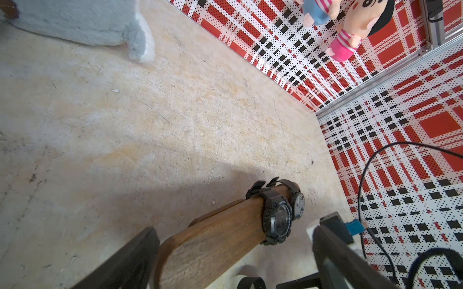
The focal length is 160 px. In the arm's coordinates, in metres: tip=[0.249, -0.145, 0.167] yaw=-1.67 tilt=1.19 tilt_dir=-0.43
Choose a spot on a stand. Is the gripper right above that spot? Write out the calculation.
Stand: at (220, 240)
Going straight down, the gripper lands at: (183, 243)
Error right in the picture ≈ 0.040 m
Error up in the picture ≈ 0.005 m
Picture right, in the arm's axes = (cos(yaw), sin(yaw)) = (cos(-1.67), sin(-1.67)) = (-0.099, -0.995)
Picture up, in the arm's axes = (-sin(yaw), cos(yaw)) = (0.995, -0.099)
Move = error right * picture right + error up * picture up = 0.040 * (-0.099, -0.995) + 0.005 * (0.995, -0.099) = (0.001, -0.040) m
Target = tip + move = (0.249, -0.145) + (0.001, -0.040) = (0.250, -0.185) m
Distance to move = sqrt(0.001^2 + (-0.040)^2) = 0.040 m
Lined up (within 0.02 m)? 0.040 >= 0.02, so no
